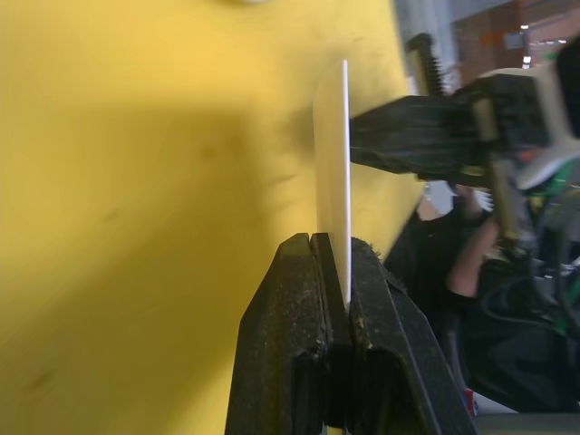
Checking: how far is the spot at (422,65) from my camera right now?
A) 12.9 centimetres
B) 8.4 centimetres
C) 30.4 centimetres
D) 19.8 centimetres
D
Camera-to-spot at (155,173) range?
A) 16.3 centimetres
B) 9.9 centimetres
B
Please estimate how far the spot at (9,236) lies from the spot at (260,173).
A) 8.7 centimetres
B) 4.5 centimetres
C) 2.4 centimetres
A
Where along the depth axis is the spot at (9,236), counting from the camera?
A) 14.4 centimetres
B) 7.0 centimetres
B
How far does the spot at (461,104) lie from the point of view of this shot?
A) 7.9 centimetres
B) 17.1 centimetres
B
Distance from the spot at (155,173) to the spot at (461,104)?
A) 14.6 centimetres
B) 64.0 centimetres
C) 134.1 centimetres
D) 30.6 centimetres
A
